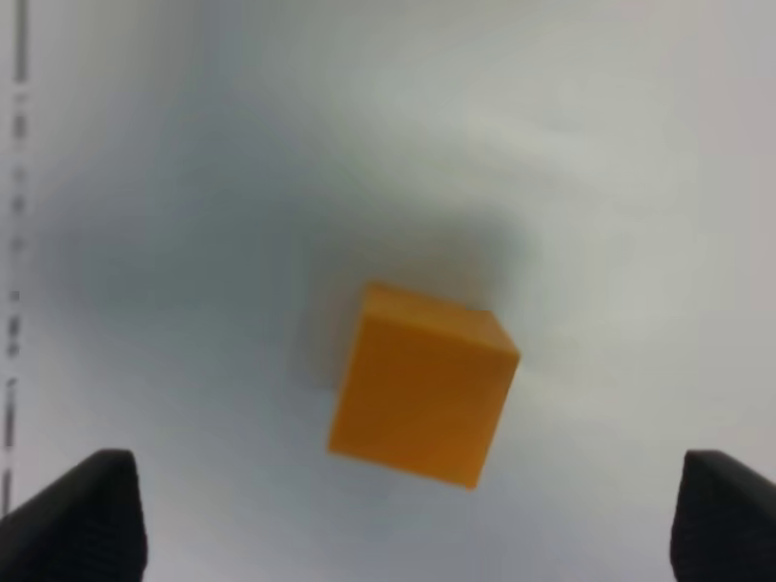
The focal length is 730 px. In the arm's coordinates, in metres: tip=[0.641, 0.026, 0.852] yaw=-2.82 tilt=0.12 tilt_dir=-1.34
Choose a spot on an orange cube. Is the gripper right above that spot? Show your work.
Orange cube: pixel (432, 369)
Where the gripper would land: (404, 345)
Offset right in the image: about 0.007 m
Offset up in the image: about -0.007 m
Image right, in the arm's axes = (cos(yaw), sin(yaw)) = (cos(-2.82), sin(-2.82)) = (-0.949, -0.316)
Image up, in the arm's axes = (-sin(yaw), cos(yaw)) = (0.316, -0.949)
Move = offset right * image right + offset up * image up = 0.007 * (-0.949, -0.316) + (-0.007) * (0.316, -0.949) = (-0.009, 0.004) m
Target = tip + move = (0.641, 0.026) + (-0.009, 0.004) = (0.632, 0.030) m
Length of the move = sqrt((-0.009)^2 + 0.004^2) = 0.010 m
Lined up (within 0.02 m)? 0.010 < 0.02, so yes
